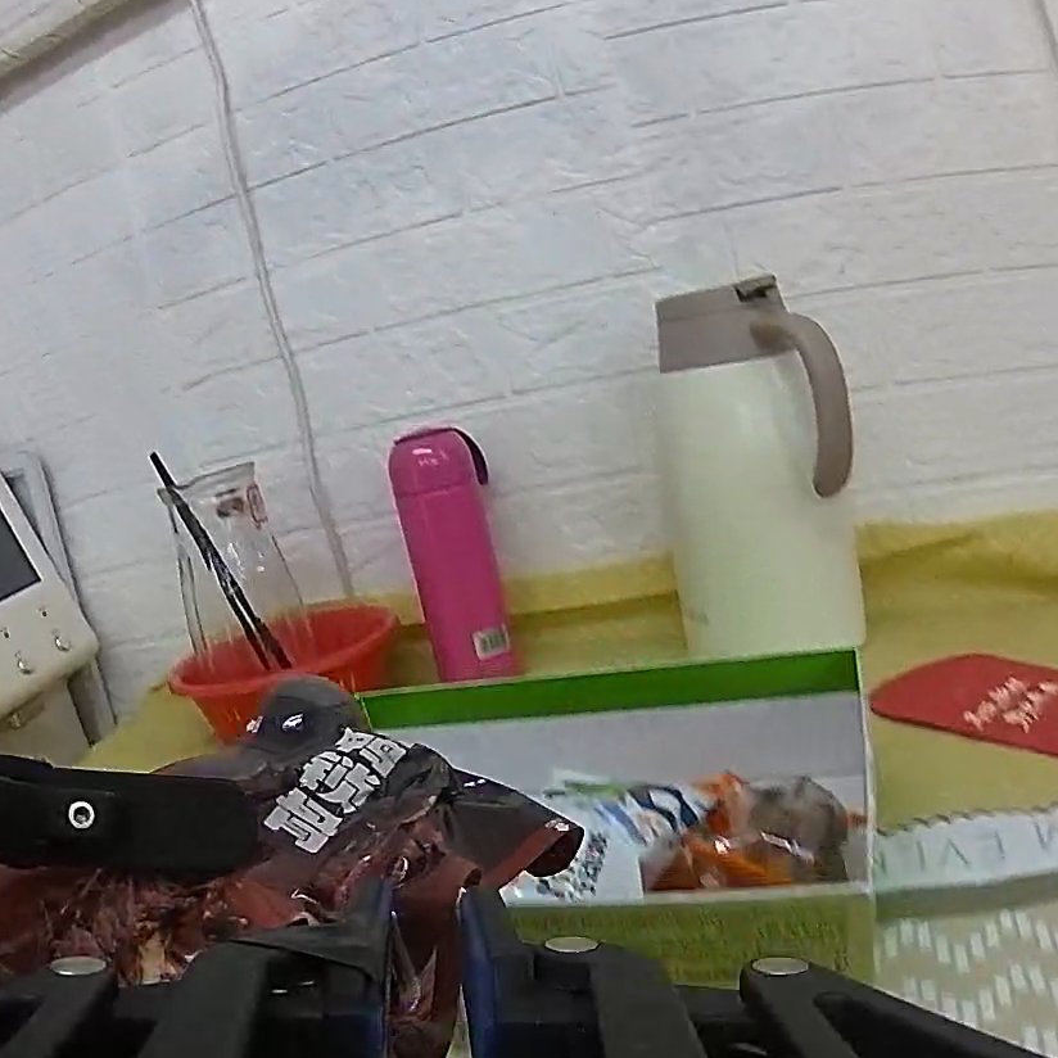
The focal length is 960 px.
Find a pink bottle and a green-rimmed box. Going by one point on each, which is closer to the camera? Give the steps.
Pink bottle: at (438, 469), depth ≈ 68.3 cm
Green-rimmed box: at (759, 718), depth ≈ 46.0 cm
Depths: 46.0 < 68.3
Closer to the camera: green-rimmed box
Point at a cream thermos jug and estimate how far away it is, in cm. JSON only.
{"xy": [753, 394], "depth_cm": 56.4}
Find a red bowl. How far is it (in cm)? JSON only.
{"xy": [353, 655], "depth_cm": 68.4}
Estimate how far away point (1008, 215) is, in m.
0.553
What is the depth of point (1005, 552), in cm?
61.2
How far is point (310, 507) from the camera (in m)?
0.820
